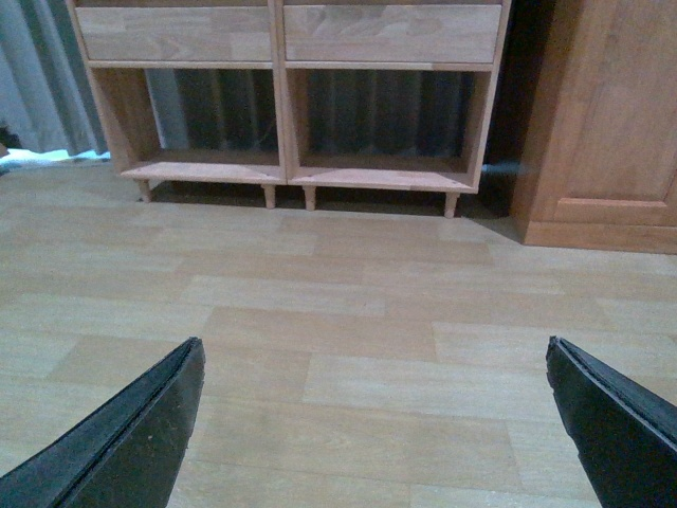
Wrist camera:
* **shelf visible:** yes
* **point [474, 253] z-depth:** 1.153m
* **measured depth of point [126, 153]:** 1.410m
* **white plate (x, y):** not in view
